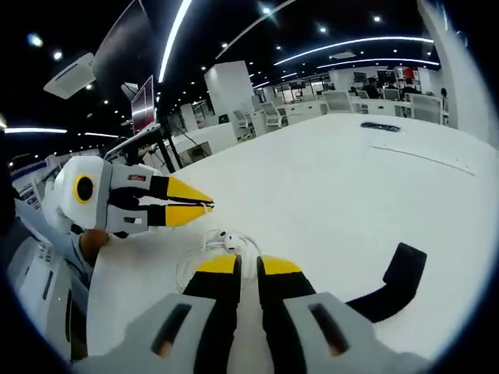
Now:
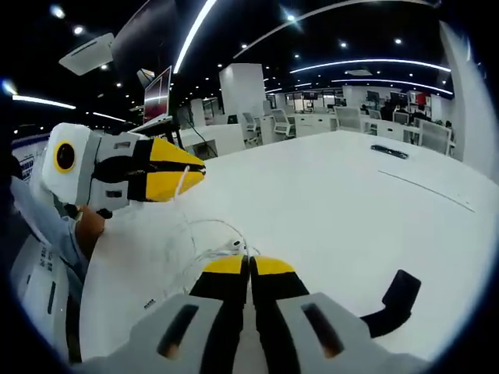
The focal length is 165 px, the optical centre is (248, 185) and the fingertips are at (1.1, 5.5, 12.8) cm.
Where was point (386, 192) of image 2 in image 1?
[379, 164]
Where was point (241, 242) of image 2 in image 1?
[227, 233]
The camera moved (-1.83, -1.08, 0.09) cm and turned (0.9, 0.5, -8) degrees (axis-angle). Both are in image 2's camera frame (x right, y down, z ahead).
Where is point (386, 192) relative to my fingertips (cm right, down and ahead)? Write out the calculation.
In image 1: (379, 164)
Lens distortion: too large to triangulate
Estimated depth ≈ 21.7 cm
Right of the camera ≈ 24.3 cm
Down from the camera ≈ 1.1 cm
From the fingertips = (right, down, depth) - fingertips = (24.3, 1.1, 21.7) - (1.1, 5.5, 12.8) = (23.2, -4.4, 8.9) cm
Between the fingers? no
